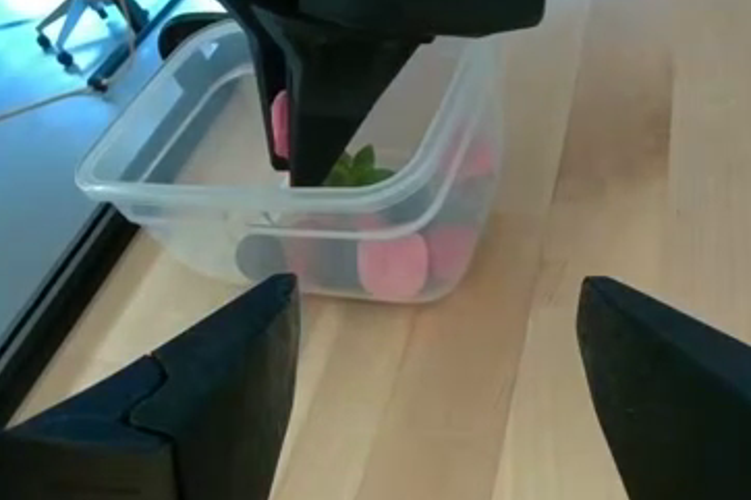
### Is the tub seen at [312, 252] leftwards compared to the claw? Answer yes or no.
Yes

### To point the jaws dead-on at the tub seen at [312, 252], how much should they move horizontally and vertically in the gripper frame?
38 millimeters left, 60 millimeters down

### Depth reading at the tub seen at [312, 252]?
~271 millimeters

